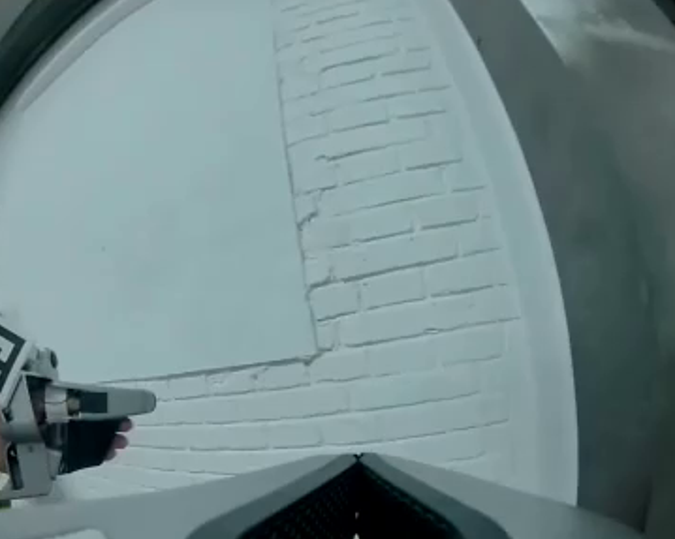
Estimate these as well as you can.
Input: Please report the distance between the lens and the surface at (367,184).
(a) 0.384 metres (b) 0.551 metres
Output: b
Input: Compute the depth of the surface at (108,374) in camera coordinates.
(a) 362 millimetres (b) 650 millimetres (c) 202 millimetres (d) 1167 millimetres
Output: b
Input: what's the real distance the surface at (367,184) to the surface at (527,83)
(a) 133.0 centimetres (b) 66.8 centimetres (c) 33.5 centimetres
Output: c
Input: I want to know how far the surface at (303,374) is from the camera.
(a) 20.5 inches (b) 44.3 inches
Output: a
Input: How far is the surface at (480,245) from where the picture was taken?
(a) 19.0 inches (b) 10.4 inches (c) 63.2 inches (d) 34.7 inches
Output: a
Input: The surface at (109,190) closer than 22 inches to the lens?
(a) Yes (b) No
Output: b
